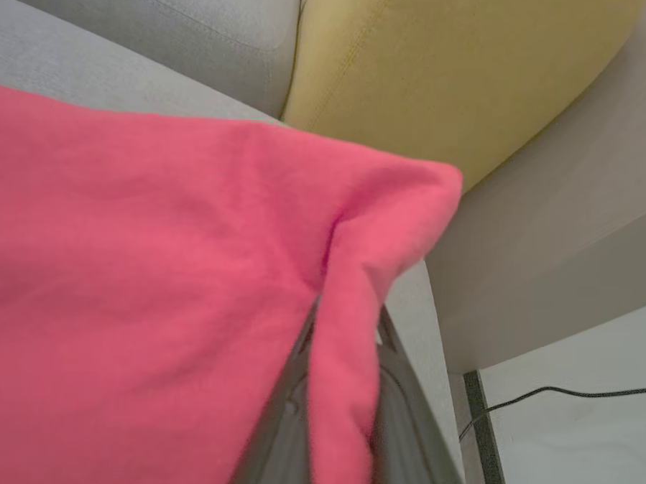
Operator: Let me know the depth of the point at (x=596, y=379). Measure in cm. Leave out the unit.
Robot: 54.3
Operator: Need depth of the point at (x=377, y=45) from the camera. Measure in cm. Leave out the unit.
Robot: 40.6
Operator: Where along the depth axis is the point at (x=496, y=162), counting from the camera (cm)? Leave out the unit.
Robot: 51.9
